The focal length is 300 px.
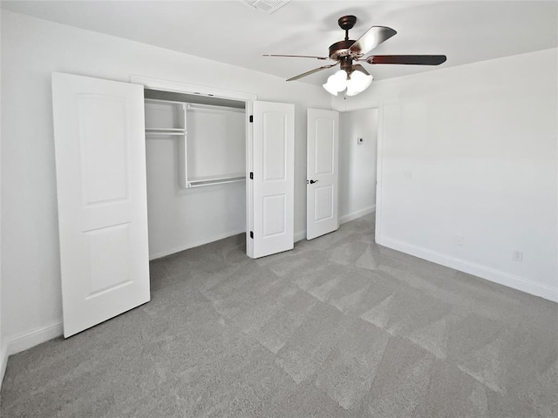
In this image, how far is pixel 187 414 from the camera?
1.68 metres

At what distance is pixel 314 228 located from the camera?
472 cm

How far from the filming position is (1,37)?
6.62 feet

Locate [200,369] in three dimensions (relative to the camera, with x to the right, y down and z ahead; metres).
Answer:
(-0.53, 1.07, 2.02)

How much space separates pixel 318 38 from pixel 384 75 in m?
1.73

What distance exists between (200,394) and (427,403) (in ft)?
4.38

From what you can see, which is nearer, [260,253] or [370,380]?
[370,380]

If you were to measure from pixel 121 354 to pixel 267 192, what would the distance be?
2392 mm

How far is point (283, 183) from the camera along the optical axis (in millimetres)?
4090

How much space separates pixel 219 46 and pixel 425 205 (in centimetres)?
309

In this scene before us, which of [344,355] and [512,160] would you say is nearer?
[344,355]

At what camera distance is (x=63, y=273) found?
7.60 ft

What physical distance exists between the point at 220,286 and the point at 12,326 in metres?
1.65

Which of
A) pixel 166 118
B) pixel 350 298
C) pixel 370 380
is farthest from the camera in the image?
pixel 166 118

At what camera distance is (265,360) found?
2098 millimetres

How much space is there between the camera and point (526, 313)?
2.71 meters

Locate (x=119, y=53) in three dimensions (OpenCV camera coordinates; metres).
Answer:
(-1.37, -1.33, 2.59)

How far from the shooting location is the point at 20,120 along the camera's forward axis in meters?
2.12

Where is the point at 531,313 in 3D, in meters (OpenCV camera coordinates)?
(2.25, 0.94, 2.70)

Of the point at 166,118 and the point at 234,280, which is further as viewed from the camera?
the point at 166,118

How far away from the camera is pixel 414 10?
6.77 ft

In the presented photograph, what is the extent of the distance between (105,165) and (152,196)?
1552 mm

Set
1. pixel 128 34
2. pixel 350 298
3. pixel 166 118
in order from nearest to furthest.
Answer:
pixel 128 34 → pixel 350 298 → pixel 166 118
